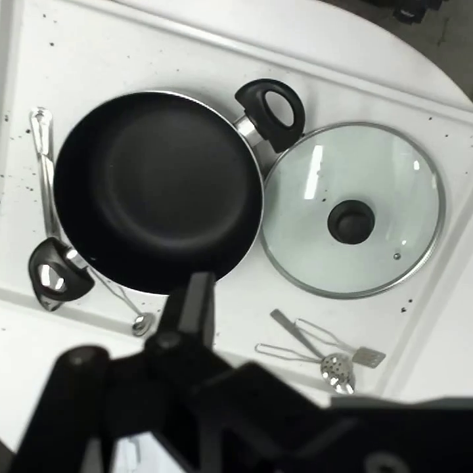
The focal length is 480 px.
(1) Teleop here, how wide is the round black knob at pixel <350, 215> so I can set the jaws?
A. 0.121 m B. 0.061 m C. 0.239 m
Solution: B
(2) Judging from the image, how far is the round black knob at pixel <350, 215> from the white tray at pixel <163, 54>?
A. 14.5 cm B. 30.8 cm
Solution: B
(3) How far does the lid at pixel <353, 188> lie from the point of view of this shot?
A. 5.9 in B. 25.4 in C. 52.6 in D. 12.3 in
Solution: B
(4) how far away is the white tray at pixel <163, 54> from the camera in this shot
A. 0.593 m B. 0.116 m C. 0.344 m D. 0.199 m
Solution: A
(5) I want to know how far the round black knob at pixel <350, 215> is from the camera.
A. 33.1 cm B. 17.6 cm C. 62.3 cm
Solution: C
